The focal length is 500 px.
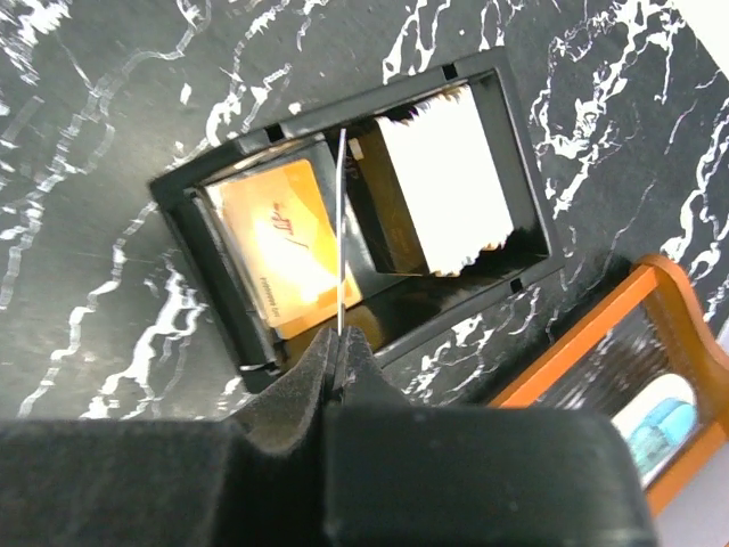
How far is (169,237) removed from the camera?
268mm

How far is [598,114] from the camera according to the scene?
36.3cm

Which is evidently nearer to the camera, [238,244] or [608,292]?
[238,244]

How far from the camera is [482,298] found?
0.252 m

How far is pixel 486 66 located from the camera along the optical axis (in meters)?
0.237

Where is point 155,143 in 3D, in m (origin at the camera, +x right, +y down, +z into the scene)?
(-0.110, -0.069, 0.261)

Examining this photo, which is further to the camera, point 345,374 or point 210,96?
point 210,96

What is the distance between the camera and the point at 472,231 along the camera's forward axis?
0.884 feet

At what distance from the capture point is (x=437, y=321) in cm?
24.4

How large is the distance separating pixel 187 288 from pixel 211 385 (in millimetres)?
58

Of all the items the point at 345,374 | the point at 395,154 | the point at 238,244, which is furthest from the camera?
the point at 238,244

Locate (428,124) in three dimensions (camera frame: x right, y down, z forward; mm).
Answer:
(33, -76, 254)

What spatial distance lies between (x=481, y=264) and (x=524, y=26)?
174 mm

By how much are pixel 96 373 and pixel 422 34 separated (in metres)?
0.274

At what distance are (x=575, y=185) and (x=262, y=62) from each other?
23.6 cm

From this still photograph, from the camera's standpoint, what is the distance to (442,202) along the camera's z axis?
0.261m

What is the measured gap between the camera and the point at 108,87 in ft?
0.822

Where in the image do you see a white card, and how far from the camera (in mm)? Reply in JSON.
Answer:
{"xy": [444, 188], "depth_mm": 261}

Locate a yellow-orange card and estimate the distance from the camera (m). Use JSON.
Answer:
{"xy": [281, 252], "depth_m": 0.284}
